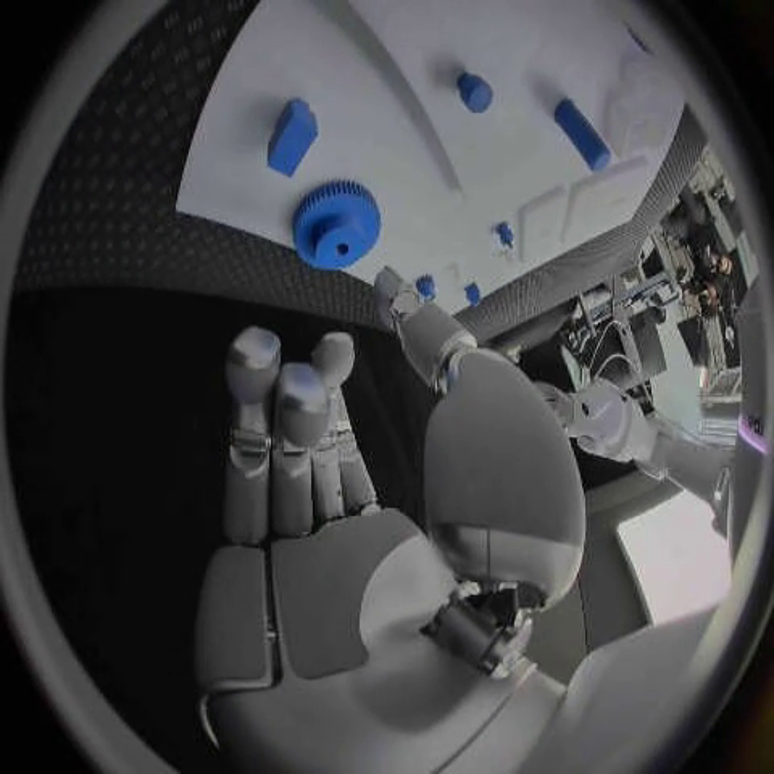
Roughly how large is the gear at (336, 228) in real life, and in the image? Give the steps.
True span ≈ 4.9 cm
Edge pixels: (336, 183), (336, 270)
Span in the image = 270 − 183 = 87 px
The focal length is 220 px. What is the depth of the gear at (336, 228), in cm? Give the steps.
Depth = focal length × true span / span in the image = 220 × 4.9 / 87 = 12.4 cm
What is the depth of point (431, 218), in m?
0.156
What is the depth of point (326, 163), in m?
0.094
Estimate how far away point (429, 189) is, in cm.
12.8
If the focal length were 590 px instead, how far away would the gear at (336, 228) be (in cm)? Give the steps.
Depth = focal length × true span / span in the image = 590 × 4.9 / 87 = 33.2 cm
